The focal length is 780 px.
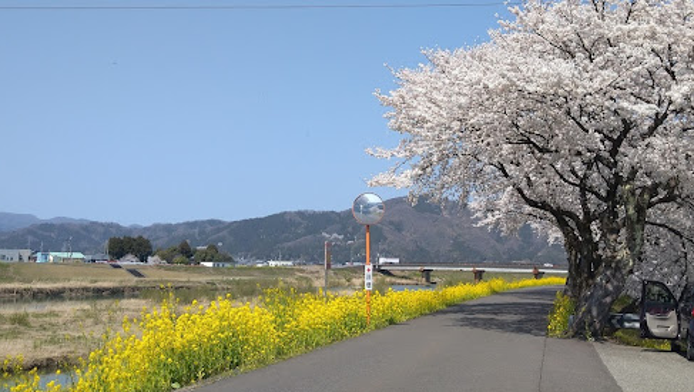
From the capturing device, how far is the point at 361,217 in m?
20.1

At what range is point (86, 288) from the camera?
64.3 meters

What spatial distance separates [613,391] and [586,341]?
7904 millimetres

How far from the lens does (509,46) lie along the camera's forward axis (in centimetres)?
2267

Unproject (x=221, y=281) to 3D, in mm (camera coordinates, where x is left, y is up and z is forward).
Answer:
(12748, -8671, 80100)

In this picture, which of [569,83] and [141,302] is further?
[141,302]

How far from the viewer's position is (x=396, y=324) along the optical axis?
857 inches

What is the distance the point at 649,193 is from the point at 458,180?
5.39 m

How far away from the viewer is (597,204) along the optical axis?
2564cm

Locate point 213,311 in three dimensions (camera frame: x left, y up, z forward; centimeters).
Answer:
(223, -192, 1315)

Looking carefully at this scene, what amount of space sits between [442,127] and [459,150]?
119 centimetres

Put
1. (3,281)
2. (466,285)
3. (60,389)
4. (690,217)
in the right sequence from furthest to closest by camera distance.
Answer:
(3,281) → (466,285) → (690,217) → (60,389)

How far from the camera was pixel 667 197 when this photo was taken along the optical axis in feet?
61.9

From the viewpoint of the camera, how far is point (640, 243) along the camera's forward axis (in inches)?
753

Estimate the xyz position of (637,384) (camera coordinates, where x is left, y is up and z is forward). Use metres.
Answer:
(-4.47, -2.88, 12.06)

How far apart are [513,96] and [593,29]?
2.55 m

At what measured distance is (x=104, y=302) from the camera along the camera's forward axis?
4618 centimetres

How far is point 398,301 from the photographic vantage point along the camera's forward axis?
2366 cm

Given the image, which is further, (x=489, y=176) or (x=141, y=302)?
(x=141, y=302)

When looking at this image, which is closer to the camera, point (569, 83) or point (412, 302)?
point (569, 83)

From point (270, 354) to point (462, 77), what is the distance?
30.5ft

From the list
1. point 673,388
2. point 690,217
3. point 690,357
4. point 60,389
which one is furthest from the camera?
point 690,217

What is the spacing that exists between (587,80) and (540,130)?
6.41ft
